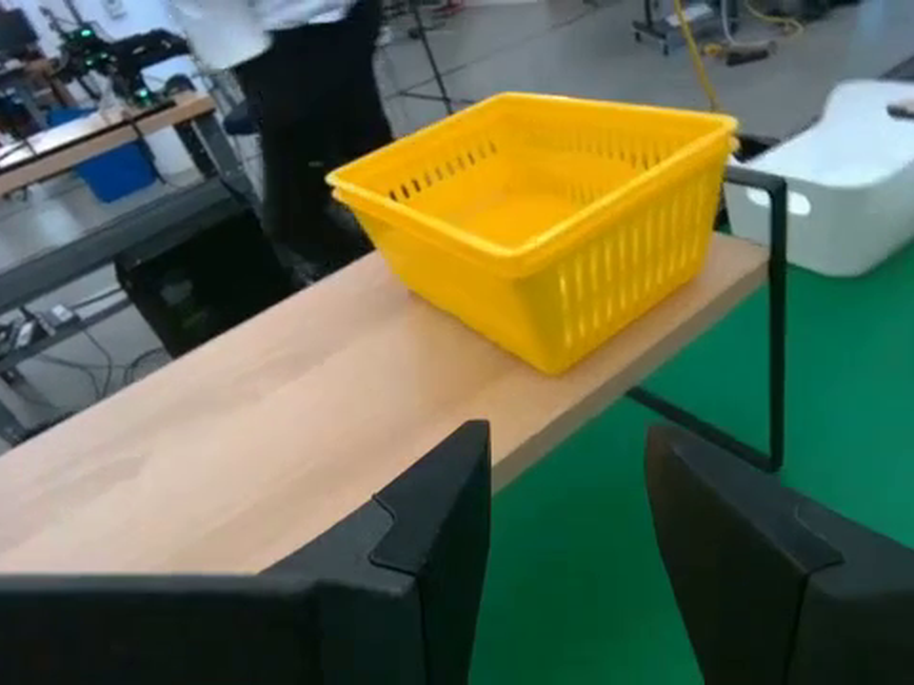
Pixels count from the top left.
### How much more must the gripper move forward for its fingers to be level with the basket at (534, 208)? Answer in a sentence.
The along-axis distance from the fingertips to the basket at (534, 208) works out to 244 millimetres.

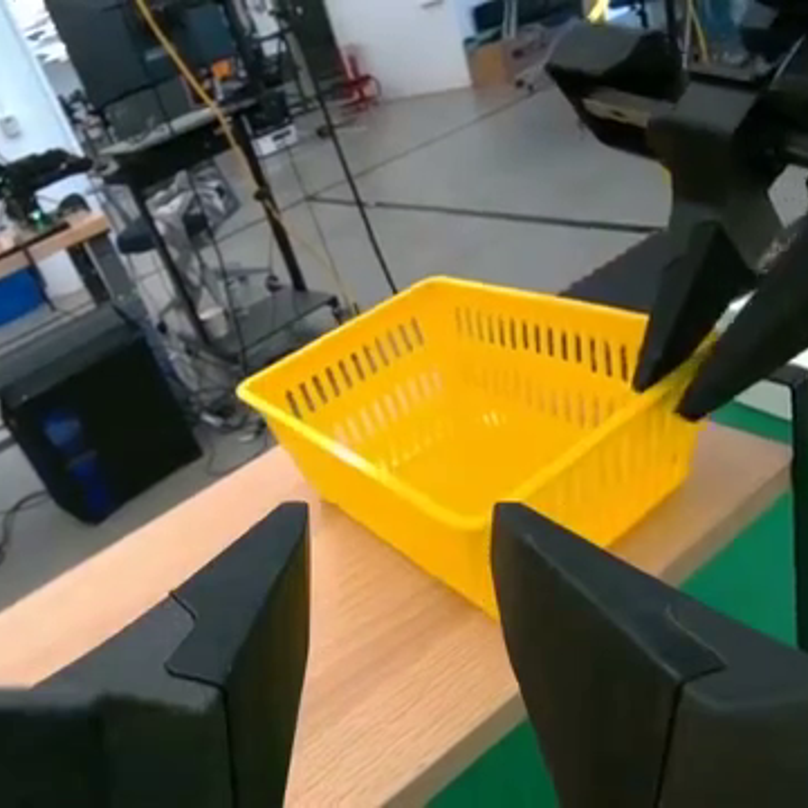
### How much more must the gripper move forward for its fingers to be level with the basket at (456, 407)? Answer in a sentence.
The along-axis distance from the fingertips to the basket at (456, 407) works out to 227 millimetres.

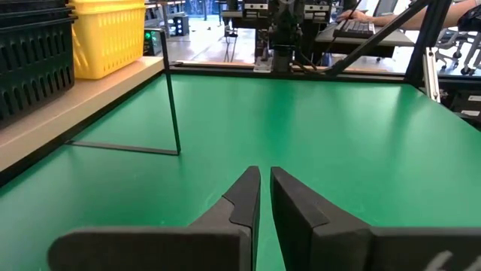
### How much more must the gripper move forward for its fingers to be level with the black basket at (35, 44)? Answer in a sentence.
The along-axis distance from the fingertips to the black basket at (35, 44) works out to 76 millimetres.

